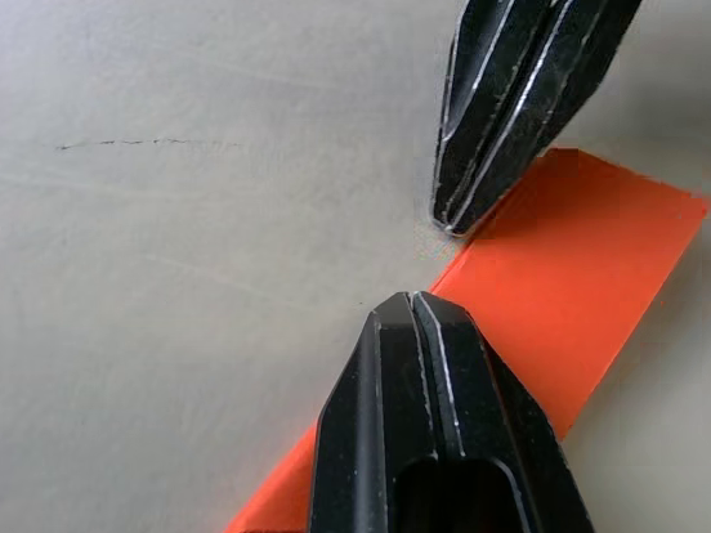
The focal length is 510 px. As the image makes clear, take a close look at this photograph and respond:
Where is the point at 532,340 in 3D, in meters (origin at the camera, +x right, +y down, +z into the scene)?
(0.034, 0.014, 0.096)

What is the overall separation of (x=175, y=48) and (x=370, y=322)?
0.111 m

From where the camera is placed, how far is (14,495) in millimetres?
88

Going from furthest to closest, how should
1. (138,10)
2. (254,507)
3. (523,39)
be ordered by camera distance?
(138,10) > (523,39) > (254,507)

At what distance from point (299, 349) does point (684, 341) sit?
0.266ft

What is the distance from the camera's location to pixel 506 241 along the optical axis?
0.355 ft

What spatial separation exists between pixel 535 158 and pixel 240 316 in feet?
0.231

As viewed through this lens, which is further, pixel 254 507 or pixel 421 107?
pixel 421 107

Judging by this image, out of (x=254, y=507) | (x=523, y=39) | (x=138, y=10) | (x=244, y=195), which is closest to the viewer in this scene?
(x=254, y=507)

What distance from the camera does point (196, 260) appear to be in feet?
0.370

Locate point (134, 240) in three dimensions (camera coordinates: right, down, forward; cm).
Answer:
(-5.0, -0.6, 11.5)

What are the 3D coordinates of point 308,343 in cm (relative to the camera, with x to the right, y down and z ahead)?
(-0.9, 1.6, 10.3)

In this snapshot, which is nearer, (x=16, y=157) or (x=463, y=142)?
(x=463, y=142)

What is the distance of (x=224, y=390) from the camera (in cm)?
9.7

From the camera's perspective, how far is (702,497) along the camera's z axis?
3.53 inches

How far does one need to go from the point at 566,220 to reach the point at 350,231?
48mm

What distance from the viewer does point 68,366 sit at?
0.099m

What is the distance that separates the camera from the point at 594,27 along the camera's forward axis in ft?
0.321

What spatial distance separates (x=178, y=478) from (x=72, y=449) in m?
0.021

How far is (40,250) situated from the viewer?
0.373 feet

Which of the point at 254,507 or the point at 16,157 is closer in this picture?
the point at 254,507

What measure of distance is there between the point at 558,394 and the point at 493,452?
0.133 feet

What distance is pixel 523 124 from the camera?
0.103 meters
